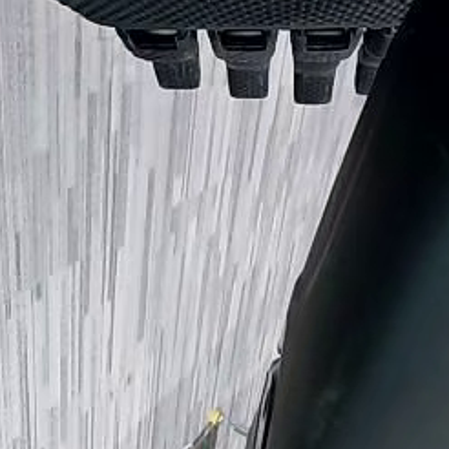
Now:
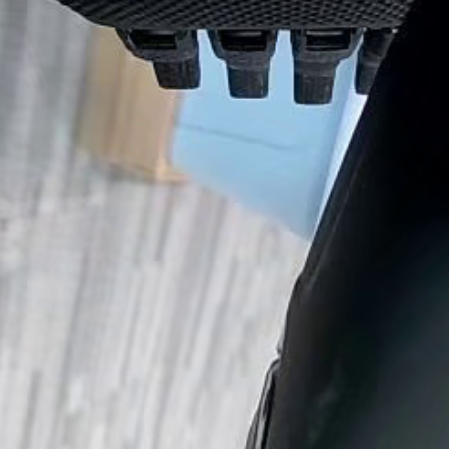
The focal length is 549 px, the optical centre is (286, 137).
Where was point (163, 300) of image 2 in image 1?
[230, 118]
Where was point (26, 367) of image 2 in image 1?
[145, 163]
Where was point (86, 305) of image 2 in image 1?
[179, 117]
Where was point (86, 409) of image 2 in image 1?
[184, 203]
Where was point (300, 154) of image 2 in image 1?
out of view
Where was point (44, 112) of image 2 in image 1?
out of view
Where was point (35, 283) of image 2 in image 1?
[146, 94]
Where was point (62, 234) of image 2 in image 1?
hidden
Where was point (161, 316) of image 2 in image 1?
[229, 132]
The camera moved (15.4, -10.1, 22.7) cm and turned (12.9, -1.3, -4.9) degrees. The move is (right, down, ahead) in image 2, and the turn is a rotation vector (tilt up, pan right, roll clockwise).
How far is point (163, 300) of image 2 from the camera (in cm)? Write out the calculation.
Same point in image 1: (230, 118)
Lens distortion: small
With the camera's turn undone = (230, 118) rotated by (-12.9, 1.3, 4.9) degrees = (238, 238)
Disparity in x = 238 - 163 = 75 px
Pixels from centre = 238 - 286 = -48 px
Depth = (focal length * move right - pixels from centre * move ahead) / disparity = (549 * 15.4 - (-48) * 22.7) / 75 = (8454.6 - (-1089.6)) / 75 = 9544.2 / 75 = 127.3 cm
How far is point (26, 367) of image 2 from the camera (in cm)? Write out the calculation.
Same point in image 1: (145, 163)
Lens distortion: small
With the camera's turn undone = (145, 163) rotated by (-12.9, 1.3, 4.9) degrees = (146, 278)
Disparity in x = 146 - 26 = 120 px
Pixels from centre = 146 - 286 = -140 px
Depth = (focal length * move right - pixels from centre * move ahead) / disparity = (549 * 15.4 - (-140) * 22.7) / 120 = (8454.6 - (-3178)) / 120 = 11632.6 / 120 = 96.9 cm
